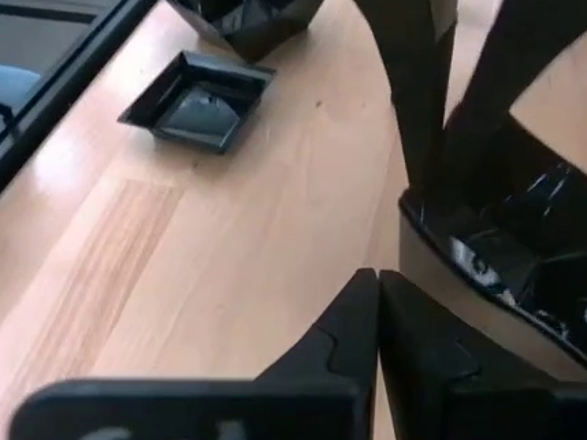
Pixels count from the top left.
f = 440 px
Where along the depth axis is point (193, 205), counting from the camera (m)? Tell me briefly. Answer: The distance between the lens and point (193, 205) is 0.218 m.
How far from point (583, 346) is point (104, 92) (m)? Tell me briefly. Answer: Measured point to point, point (104, 92) and point (583, 346) are 0.274 m apart.
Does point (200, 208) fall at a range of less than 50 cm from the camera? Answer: yep
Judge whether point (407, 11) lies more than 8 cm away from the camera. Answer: yep
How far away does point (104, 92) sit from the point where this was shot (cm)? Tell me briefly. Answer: Looking through the camera, point (104, 92) is about 27.6 cm away.
